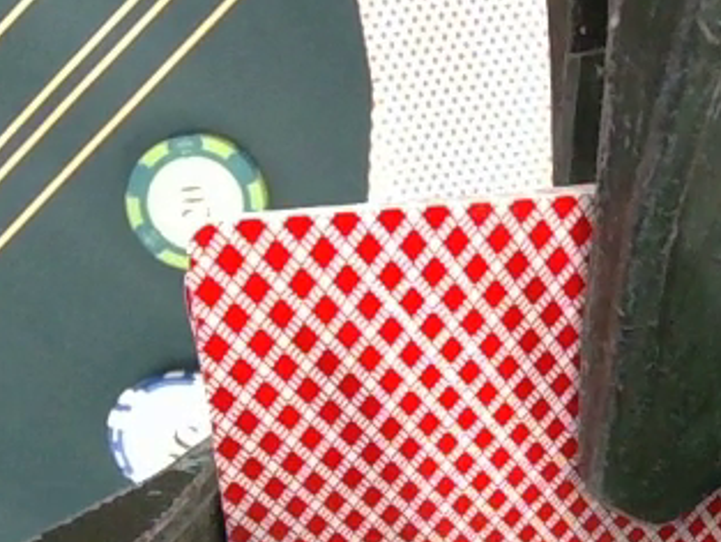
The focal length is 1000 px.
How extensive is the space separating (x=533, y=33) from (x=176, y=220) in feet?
0.393

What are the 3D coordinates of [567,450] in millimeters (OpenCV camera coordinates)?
(24, 20, 110)

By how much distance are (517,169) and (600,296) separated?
21.6cm

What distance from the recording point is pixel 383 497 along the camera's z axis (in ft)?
0.365

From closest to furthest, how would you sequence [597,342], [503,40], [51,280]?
[597,342] → [503,40] → [51,280]

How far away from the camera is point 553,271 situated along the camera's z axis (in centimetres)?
10.4

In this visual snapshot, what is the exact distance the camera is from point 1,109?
1.026ft

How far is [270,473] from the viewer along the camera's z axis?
11.0 centimetres

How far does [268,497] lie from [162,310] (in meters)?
0.217

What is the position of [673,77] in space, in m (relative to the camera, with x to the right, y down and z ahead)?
(0.022, -0.014, 0.069)

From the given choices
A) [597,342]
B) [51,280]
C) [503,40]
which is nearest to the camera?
[597,342]

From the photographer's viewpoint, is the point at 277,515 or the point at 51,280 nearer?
the point at 277,515

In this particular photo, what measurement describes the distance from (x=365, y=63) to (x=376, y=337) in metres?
0.208

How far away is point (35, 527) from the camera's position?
341 mm

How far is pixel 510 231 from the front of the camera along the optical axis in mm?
103

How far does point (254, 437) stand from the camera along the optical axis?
109mm

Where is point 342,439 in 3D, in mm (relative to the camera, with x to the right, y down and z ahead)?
(-2, 18, 109)

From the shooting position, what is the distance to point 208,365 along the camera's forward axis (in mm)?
106

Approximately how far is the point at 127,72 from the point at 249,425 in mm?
220

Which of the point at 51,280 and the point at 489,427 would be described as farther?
the point at 51,280

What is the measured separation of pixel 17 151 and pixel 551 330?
0.245 meters

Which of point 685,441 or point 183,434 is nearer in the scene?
point 685,441

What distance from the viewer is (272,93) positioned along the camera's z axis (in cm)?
30.6
